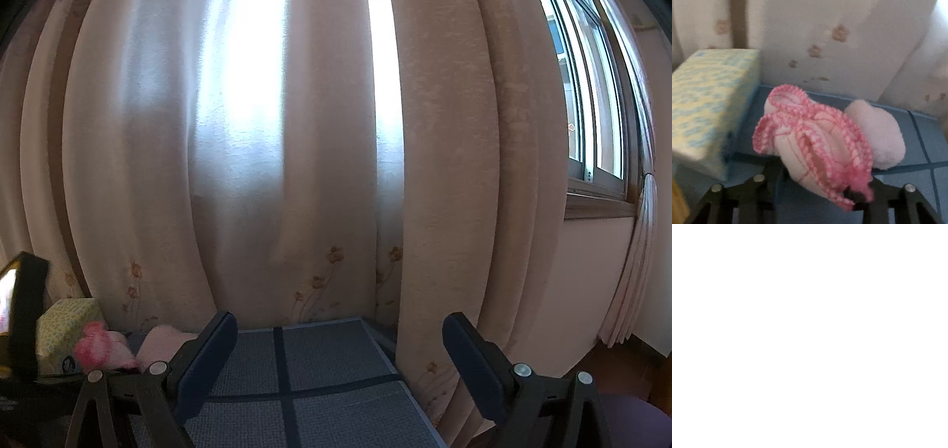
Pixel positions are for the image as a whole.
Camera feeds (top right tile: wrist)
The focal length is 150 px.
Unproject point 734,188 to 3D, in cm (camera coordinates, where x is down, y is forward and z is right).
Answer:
(4.4, 6.9, -4.4)

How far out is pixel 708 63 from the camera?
109 mm

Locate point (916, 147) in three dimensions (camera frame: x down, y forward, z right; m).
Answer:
(0.051, 0.166, 0.153)

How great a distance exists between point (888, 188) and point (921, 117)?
22.8cm

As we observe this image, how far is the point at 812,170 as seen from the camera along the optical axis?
0.071 meters

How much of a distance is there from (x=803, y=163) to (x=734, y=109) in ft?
0.253

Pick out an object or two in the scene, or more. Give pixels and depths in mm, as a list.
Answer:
- yellow-and-blue tissue pack (695,106): 78 mm
- pink-and-white knitted baby garment (815,141): 71 mm
- blue mat (932,141): 183 mm

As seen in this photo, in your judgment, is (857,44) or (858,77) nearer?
(857,44)

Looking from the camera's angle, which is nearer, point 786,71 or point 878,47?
point 878,47

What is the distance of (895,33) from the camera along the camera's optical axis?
126 millimetres

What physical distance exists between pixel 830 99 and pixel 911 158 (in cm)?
13.7

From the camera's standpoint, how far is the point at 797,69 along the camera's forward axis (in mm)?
185

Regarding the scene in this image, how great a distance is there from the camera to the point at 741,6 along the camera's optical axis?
11.9cm

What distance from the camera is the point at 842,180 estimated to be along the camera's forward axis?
0.068 meters

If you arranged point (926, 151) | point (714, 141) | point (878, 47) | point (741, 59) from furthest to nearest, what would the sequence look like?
point (926, 151) > point (878, 47) > point (741, 59) > point (714, 141)

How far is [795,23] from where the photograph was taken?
136 mm

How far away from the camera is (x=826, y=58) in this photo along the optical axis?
0.554ft

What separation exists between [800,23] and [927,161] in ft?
0.808
